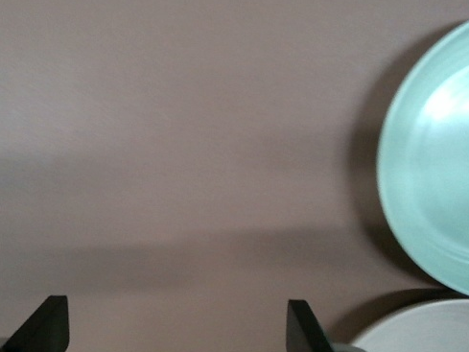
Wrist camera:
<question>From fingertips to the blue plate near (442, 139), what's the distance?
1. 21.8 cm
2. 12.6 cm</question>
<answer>1.</answer>
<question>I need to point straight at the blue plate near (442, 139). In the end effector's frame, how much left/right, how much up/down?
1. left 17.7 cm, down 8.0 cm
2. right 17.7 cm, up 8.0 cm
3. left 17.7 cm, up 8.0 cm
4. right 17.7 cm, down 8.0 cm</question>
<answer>2.</answer>
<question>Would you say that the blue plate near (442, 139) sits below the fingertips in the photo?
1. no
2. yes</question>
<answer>1.</answer>
